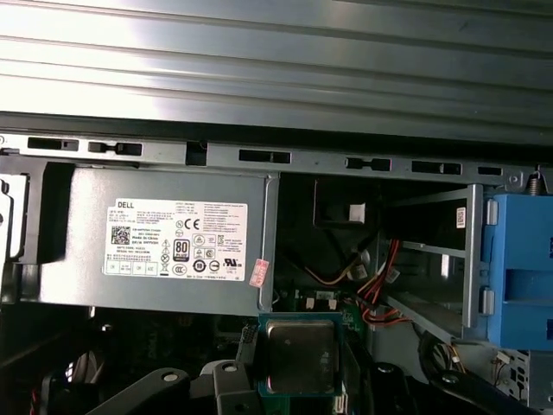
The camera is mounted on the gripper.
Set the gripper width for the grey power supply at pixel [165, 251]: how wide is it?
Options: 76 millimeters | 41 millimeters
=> 76 millimeters
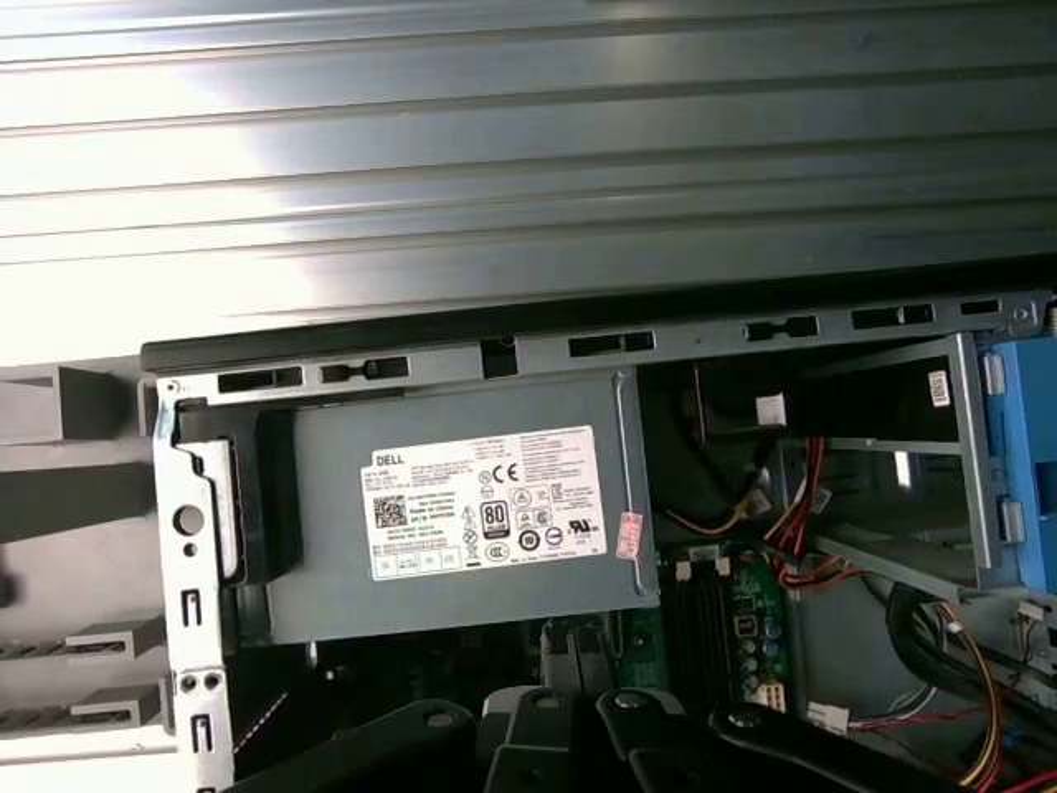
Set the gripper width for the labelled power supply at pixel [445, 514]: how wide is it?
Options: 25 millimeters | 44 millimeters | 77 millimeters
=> 77 millimeters
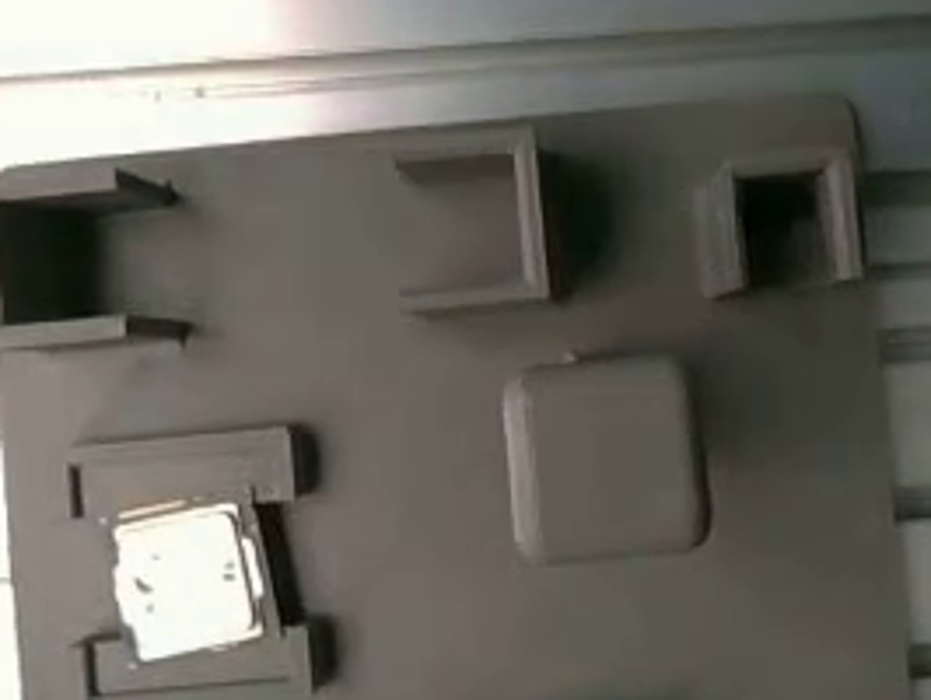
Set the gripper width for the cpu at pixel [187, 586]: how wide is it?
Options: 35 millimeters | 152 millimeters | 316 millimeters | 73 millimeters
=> 35 millimeters
